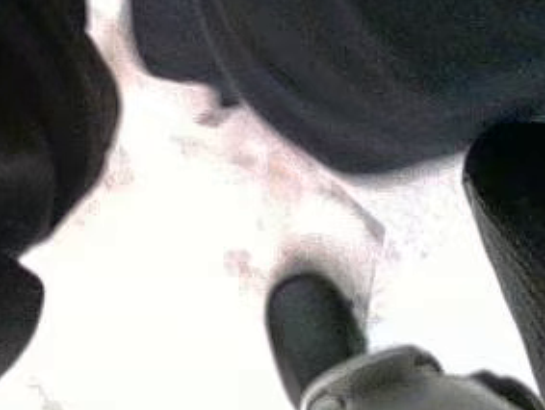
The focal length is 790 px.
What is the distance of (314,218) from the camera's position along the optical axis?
62.1 centimetres

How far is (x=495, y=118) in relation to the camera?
9.1cm

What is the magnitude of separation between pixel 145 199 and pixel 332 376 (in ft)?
0.98

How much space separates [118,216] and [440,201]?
250 millimetres

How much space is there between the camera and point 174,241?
62.4cm

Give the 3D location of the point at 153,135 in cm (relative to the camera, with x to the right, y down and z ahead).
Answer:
(-9.6, -5.6, 62.4)

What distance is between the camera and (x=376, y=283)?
62.1cm

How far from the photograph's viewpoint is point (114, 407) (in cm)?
62.4

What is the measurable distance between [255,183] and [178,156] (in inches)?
2.56

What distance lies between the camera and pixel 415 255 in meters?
0.62

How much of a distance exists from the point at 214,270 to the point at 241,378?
0.08 metres

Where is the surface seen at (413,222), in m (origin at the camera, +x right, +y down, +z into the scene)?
(0.106, 0.012, 0.620)

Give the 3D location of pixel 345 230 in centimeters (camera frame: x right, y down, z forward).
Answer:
(5.5, 1.8, 62.0)

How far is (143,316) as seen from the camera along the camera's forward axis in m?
0.62

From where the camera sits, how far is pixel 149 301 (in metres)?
0.62

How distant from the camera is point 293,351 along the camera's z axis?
581 mm

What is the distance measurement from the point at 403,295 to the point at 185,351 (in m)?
0.17
